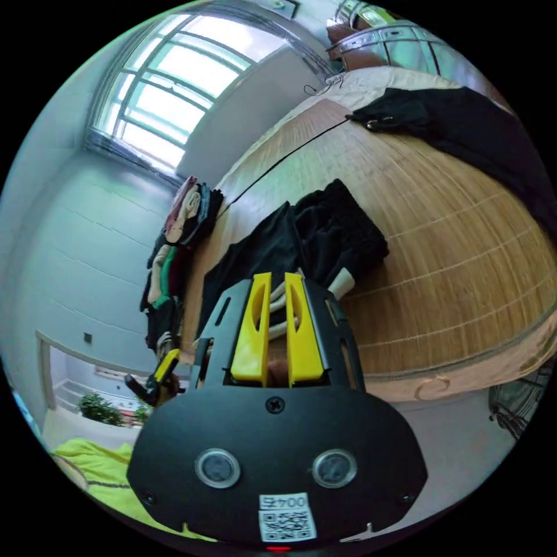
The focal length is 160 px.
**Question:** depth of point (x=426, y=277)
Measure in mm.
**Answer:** Approximately 185 millimetres.

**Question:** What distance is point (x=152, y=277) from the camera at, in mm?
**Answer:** Point (x=152, y=277) sits about 1036 millimetres away.

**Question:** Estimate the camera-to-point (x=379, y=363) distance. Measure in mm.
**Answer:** The camera is 197 millimetres from point (x=379, y=363).

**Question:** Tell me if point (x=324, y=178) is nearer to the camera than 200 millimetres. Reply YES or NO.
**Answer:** NO

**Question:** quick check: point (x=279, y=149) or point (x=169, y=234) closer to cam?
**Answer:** Point (x=279, y=149) is in front.

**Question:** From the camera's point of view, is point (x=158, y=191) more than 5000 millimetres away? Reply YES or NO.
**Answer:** NO

